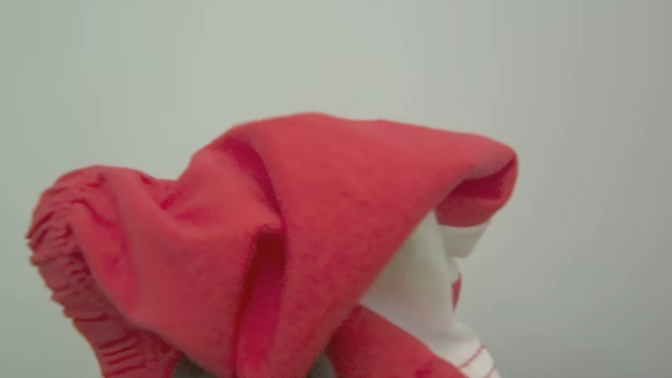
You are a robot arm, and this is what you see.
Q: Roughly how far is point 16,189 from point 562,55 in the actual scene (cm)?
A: 79cm
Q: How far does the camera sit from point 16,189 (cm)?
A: 64cm
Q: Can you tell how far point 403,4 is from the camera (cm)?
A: 61cm
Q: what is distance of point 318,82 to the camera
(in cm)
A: 62cm
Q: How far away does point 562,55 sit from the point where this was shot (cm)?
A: 62cm
